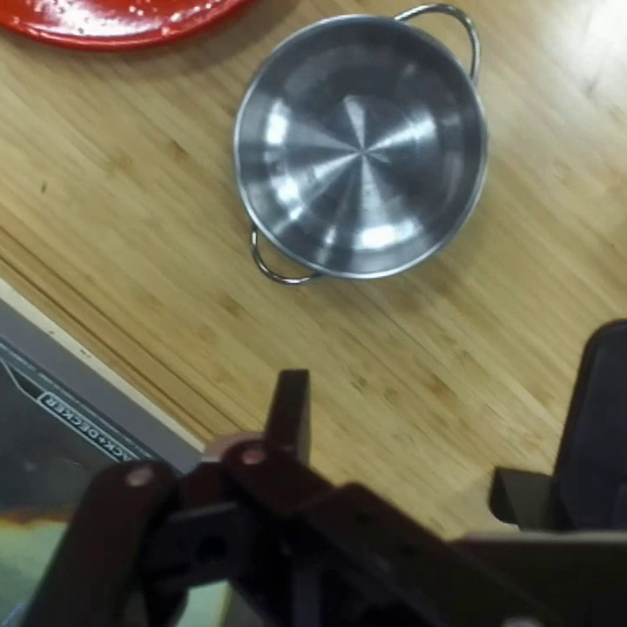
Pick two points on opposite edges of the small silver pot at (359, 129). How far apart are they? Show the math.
Real span: about 11.7 cm
Opposite edges: (235, 156), (487, 134)
Span in pixels = sqrt((487 - 235)^2 + (156 - 134)^2) = 253 px
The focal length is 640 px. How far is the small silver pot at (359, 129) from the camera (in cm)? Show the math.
Depth = focal length * real span / span in pixels = 640 * 11.7 / 253 = 29.6 cm
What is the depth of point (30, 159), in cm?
36.5
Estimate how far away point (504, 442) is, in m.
0.399
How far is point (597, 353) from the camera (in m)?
0.375
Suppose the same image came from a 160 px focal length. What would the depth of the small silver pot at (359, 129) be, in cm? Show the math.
Depth = focal length * real span / span in pixels = 160 * 11.7 / 253 = 7.4 cm
